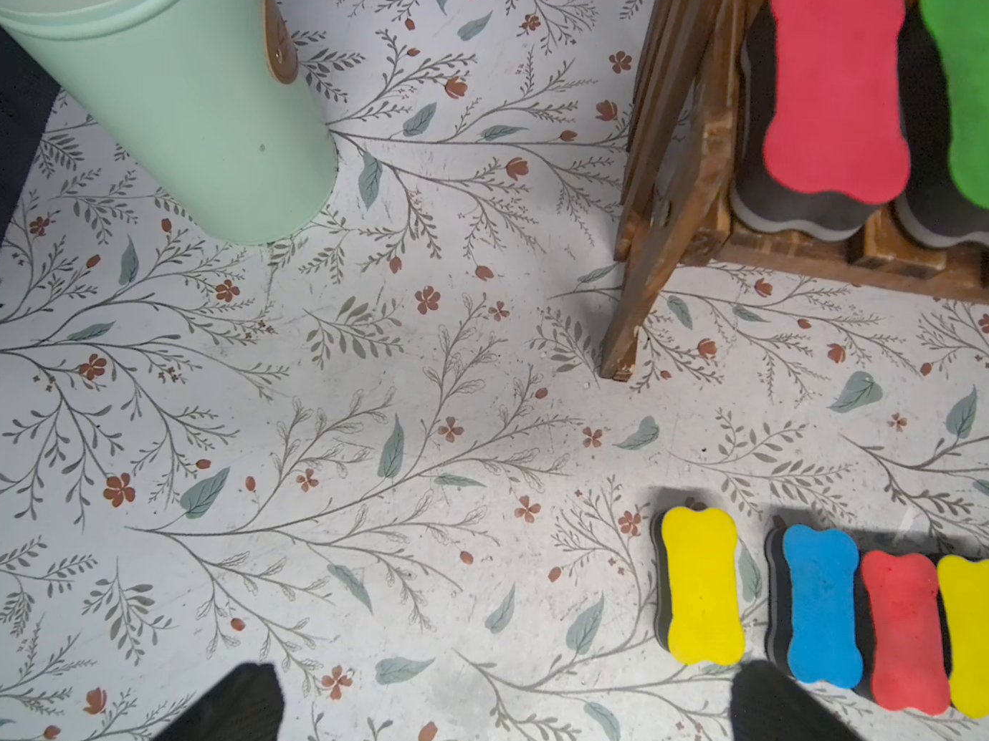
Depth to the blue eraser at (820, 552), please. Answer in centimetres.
Roughly 24.6 cm.

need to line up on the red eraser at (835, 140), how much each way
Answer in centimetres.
Right: 8.7 cm, up: 9.1 cm.

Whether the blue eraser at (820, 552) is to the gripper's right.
Yes.

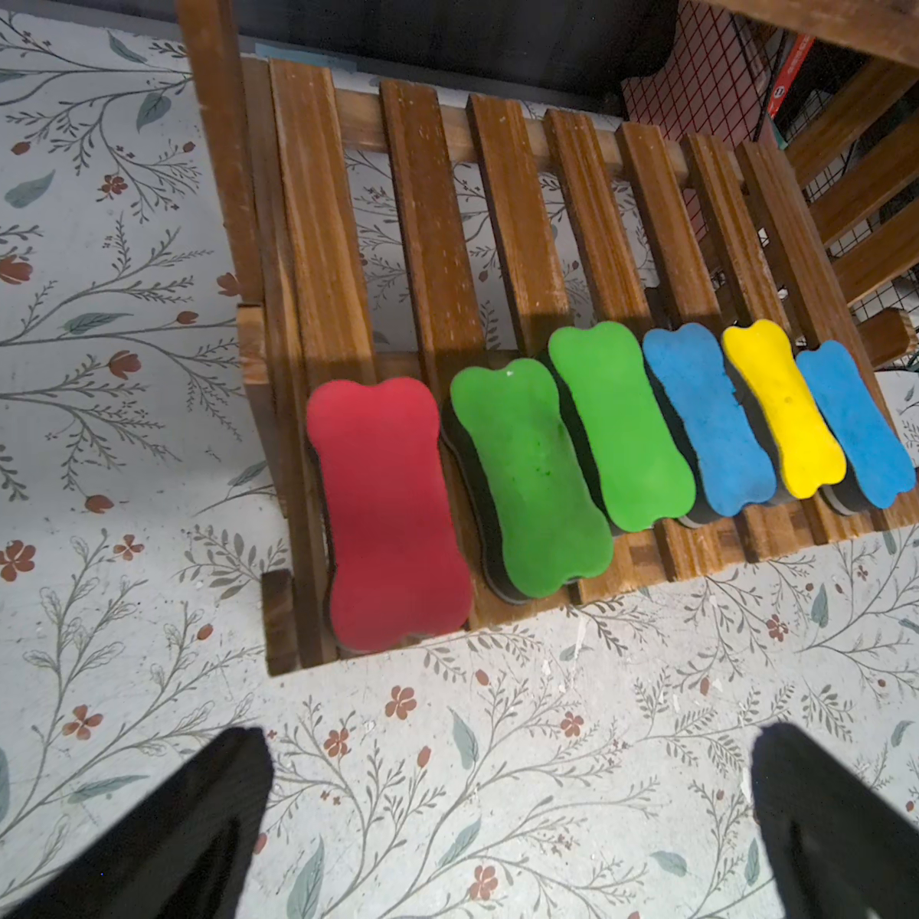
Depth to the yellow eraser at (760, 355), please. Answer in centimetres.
Roughly 20.7 cm.

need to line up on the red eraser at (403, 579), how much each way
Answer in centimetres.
Left: 2.6 cm, up: 0.1 cm.

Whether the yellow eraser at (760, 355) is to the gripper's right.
Yes.

